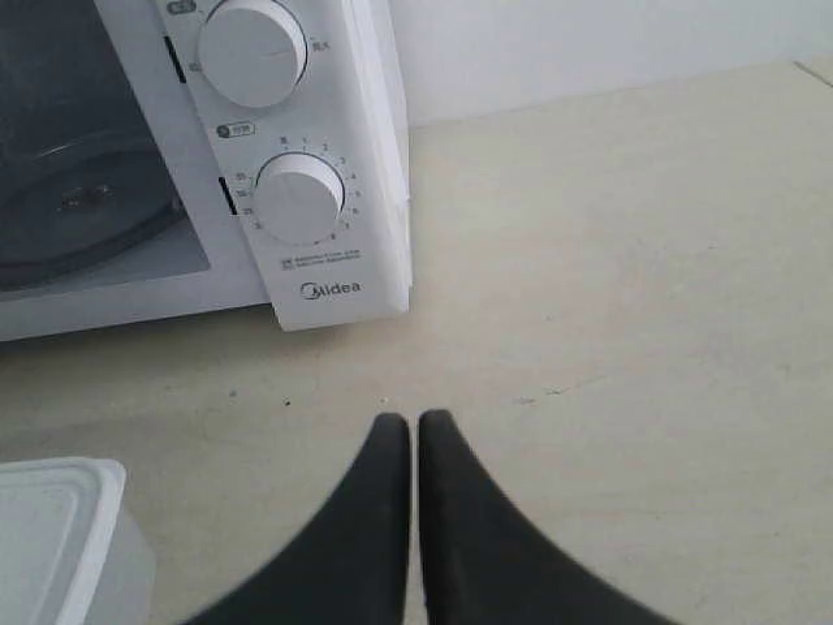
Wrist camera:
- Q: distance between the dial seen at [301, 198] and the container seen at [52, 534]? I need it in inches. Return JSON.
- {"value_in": 7.0}
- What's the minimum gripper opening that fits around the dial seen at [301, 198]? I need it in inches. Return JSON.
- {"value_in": 1.7}
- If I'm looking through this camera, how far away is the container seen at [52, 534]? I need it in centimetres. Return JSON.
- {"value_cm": 23.4}
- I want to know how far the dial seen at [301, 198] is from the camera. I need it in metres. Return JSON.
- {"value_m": 0.323}
